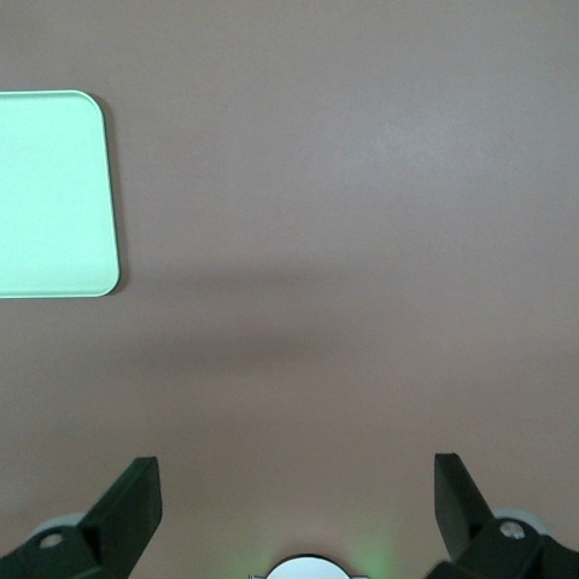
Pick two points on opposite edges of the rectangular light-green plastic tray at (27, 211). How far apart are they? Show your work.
True size ≈ 27.1 cm
Opposite edges: (26, 92), (29, 297)
Size in the image = √((29 − 26)² + (297 − 92)²) = 205 px
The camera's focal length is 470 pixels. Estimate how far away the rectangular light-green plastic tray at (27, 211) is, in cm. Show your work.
Distance from the camera = focal length × true size ÷ size in the image = 470 × 27.1 ÷ 205 = 62.1 cm
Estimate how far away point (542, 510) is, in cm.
69.7
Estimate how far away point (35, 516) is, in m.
0.724
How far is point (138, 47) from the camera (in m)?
0.578
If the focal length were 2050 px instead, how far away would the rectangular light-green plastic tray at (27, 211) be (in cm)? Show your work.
Distance from the camera = focal length × true size ÷ size in the image = 2050 × 27.1 ÷ 205 = 271.0 cm
